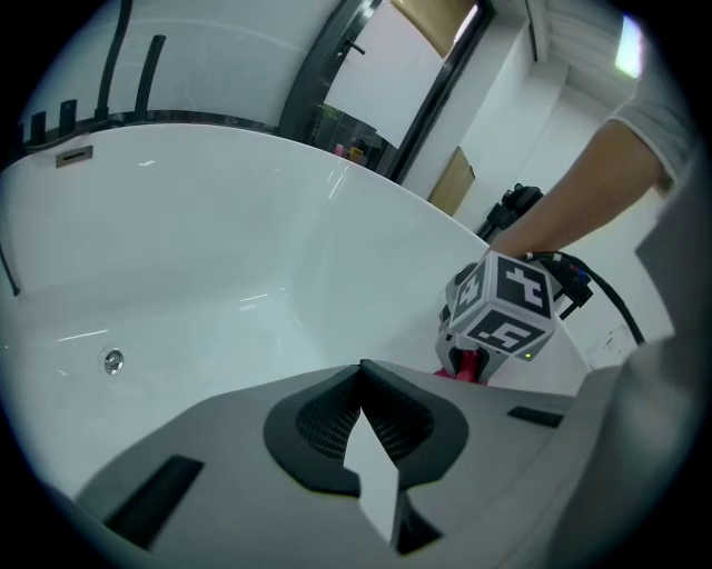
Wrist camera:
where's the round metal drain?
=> it's in the bottom of the white bathtub, on the left side.
For this image, determine the depth of the point at x=295, y=229. Measure in centimeters. A rough figure will do. Digits only.
=> 44
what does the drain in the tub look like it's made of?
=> shiny metal, maybe chrome
is the point at x=287, y=255 more distant from the lens than the spot at x=467, y=365
=> Yes.
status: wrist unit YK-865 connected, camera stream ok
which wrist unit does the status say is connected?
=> the connected wrist unit is YK-865.
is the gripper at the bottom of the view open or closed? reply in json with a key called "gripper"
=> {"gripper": "closed"}
